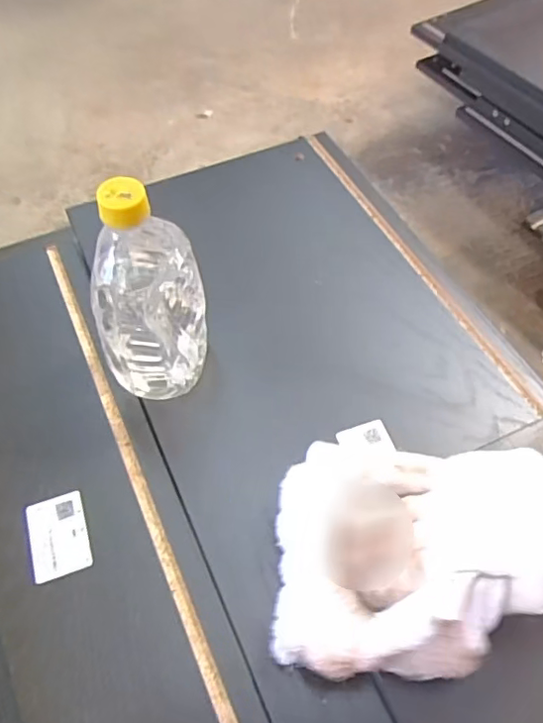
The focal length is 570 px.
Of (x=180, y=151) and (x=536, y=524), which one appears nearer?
(x=536, y=524)

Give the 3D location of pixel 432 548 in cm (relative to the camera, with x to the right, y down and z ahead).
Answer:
(10.3, 11.9, 36.3)

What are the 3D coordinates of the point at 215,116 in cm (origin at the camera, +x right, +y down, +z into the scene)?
(-13.1, -57.3, 133.2)

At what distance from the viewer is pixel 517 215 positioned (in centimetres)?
115.7

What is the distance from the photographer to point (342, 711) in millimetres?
359

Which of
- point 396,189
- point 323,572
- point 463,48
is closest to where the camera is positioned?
point 323,572

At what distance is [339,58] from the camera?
1455 millimetres

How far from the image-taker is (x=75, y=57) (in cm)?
143.1

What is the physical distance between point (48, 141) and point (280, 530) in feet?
3.953

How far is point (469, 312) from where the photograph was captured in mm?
541

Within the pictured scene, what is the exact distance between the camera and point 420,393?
491 mm

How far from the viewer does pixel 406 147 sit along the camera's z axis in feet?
4.175

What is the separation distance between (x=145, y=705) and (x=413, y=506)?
0.221 m

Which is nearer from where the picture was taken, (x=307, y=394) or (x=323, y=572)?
(x=323, y=572)

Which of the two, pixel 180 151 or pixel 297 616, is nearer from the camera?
pixel 297 616

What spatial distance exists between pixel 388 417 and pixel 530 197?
922 mm

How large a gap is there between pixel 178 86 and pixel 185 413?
1181 millimetres

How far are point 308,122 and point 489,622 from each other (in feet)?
4.022

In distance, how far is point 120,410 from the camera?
48.4 cm

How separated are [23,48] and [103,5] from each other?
0.315 m

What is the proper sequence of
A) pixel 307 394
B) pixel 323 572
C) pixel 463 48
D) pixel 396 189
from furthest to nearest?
pixel 396 189
pixel 463 48
pixel 307 394
pixel 323 572

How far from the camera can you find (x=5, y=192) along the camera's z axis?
120.7cm

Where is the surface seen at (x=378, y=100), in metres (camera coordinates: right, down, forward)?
(0.256, -0.628, 1.371)
